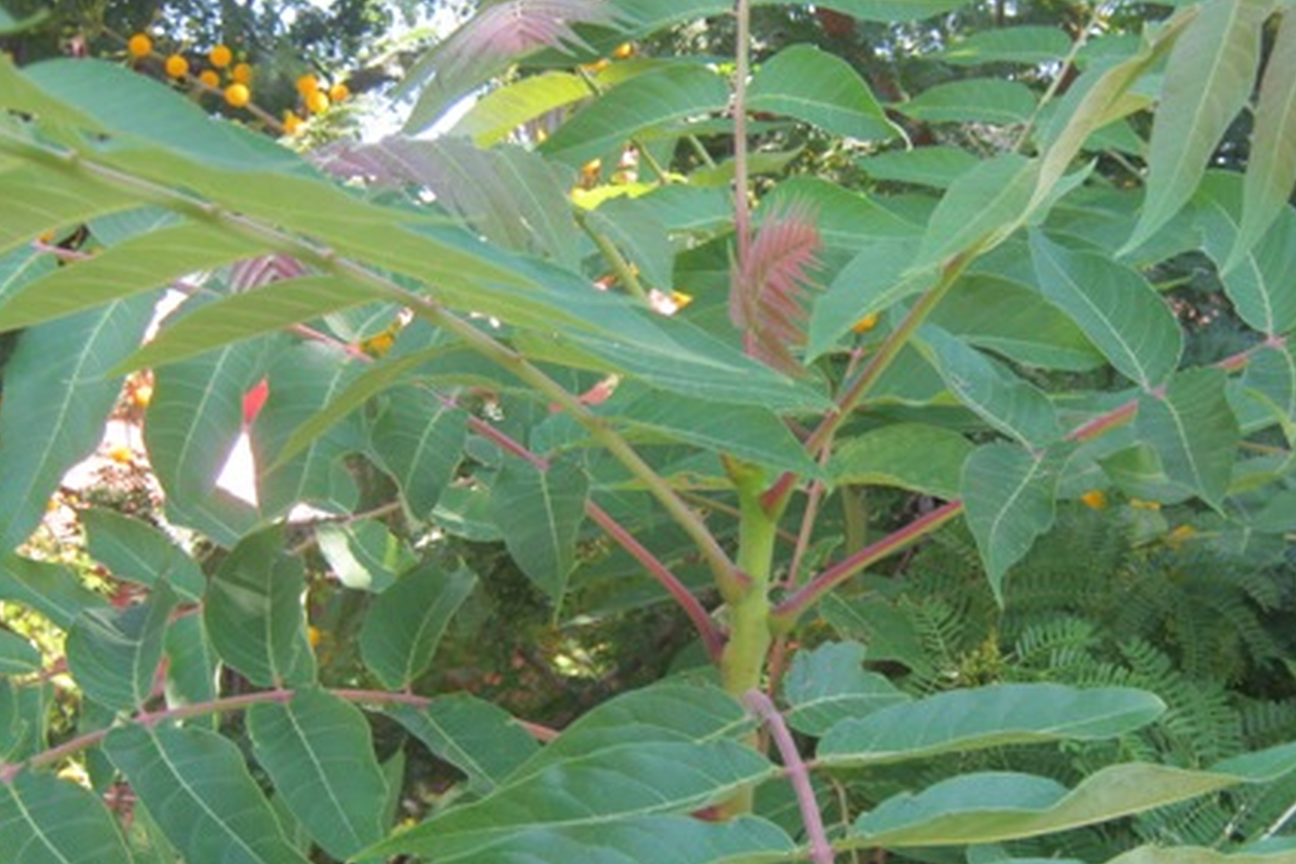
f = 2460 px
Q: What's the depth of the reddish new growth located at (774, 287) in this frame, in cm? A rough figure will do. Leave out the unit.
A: 80
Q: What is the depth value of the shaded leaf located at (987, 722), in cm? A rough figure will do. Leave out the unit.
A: 69
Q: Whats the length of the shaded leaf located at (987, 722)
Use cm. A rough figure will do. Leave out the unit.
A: 10
